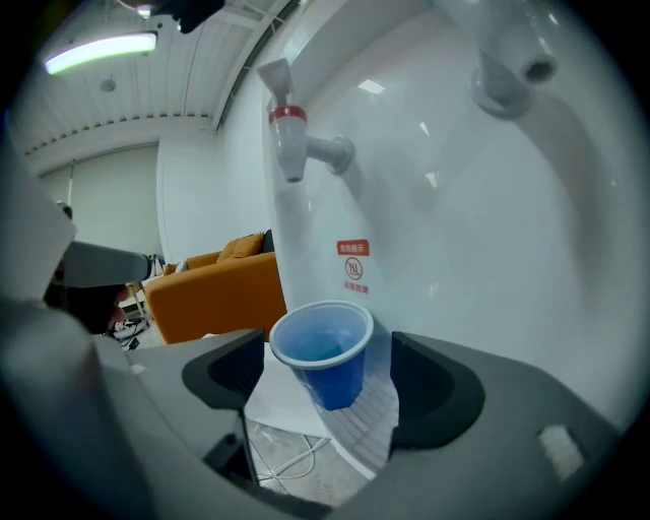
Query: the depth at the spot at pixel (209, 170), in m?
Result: Somewhere near 1.838 metres.
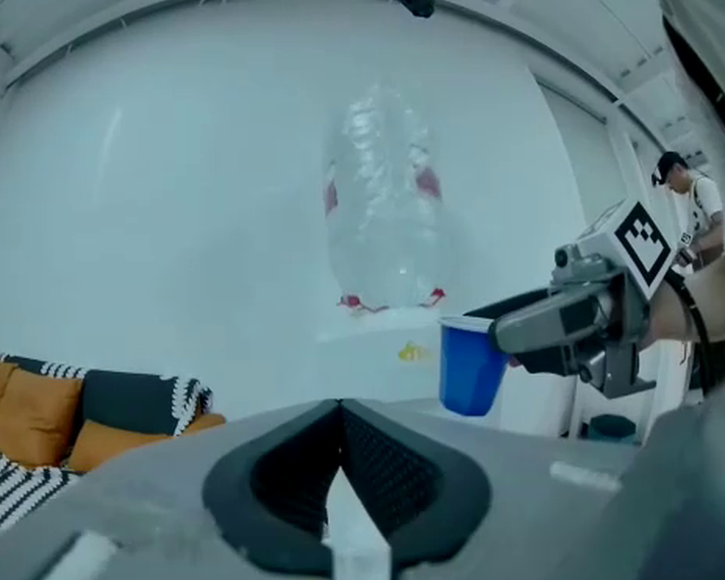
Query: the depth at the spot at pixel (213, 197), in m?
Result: Somewhere near 0.678 metres.
